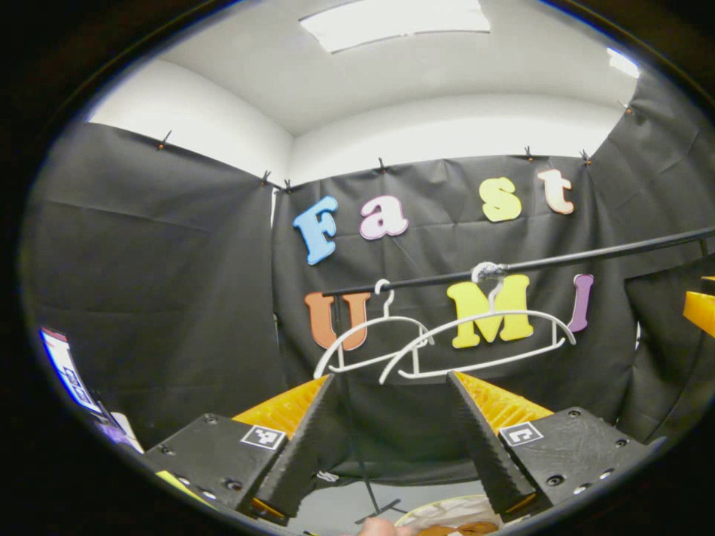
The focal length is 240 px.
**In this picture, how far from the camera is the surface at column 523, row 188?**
It's about 78.3 cm away.

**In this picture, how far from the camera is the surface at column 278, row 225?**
It's about 122.0 cm away.

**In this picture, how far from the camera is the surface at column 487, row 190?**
It's about 84.5 cm away.

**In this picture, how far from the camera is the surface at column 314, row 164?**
It's about 189.4 cm away.

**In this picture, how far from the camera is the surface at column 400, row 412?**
It's about 78.3 cm away.

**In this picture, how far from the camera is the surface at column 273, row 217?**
It's about 126.1 cm away.

